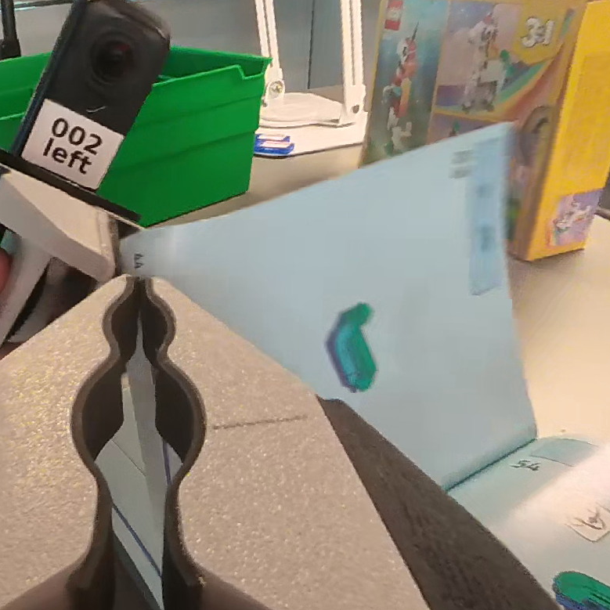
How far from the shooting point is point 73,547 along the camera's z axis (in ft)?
0.220

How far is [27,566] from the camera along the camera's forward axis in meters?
0.064

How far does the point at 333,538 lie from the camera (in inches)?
3.01

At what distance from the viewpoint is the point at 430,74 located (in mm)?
478

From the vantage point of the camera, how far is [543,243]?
43.1cm

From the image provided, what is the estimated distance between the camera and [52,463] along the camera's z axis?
0.077 metres

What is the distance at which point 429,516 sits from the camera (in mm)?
82
